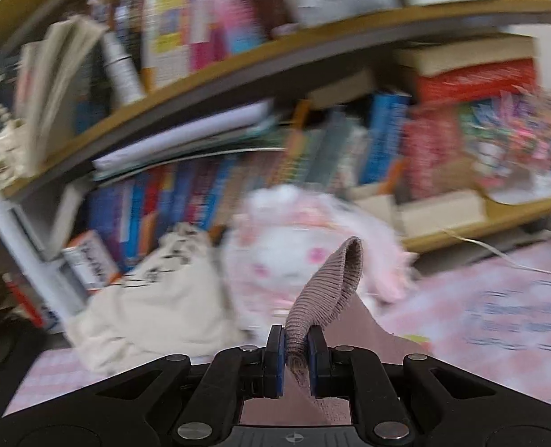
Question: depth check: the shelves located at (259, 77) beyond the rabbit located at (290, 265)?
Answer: yes

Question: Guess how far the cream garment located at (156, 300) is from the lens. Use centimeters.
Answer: about 47.0 centimeters

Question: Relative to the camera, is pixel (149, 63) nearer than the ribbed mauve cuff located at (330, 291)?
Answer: no

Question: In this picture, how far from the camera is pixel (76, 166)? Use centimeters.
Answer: about 53.9 centimeters

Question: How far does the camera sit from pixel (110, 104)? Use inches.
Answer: about 17.1 inches

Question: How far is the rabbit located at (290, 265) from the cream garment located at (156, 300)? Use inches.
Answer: about 9.7 inches

